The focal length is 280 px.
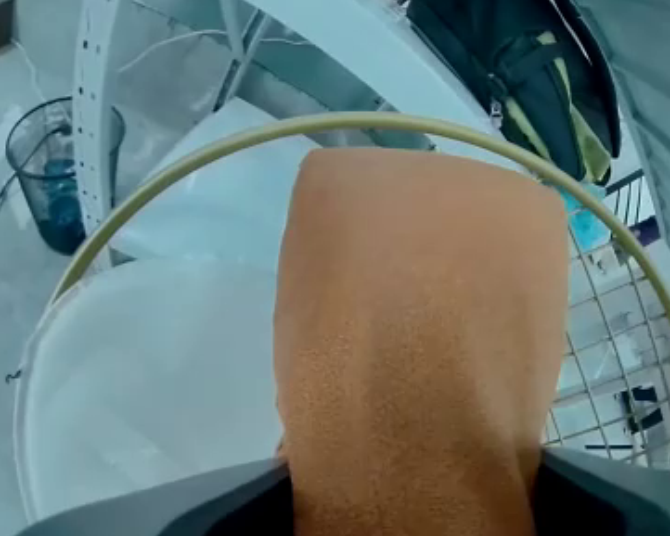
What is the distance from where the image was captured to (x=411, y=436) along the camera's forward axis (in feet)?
0.250

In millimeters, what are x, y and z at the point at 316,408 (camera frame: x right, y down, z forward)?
(-8, 46, 87)

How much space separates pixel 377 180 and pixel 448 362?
7.2 centimetres

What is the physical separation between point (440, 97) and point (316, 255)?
0.245 m

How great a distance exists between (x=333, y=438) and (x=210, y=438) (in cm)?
13.2

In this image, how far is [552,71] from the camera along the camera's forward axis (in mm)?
270

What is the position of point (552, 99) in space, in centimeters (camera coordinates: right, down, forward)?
(27.3, -24.8, 28.6)

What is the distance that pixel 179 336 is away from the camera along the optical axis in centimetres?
18.9

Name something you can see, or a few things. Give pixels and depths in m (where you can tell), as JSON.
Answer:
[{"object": "wire bin", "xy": [49, 167]}, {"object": "seat", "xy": [154, 382]}, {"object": "cushion", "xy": [414, 401], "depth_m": 0.080}]

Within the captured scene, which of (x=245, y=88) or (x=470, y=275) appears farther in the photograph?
(x=245, y=88)

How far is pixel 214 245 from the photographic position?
22.70 inches

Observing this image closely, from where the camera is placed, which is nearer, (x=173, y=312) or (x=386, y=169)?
(x=386, y=169)

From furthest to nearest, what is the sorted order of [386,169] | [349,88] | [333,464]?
[349,88] → [386,169] → [333,464]

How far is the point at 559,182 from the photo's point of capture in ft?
0.615

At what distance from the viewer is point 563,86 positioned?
0.274m

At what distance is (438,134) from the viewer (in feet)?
0.681

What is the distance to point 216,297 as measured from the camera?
0.695ft

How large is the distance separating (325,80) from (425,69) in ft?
2.265
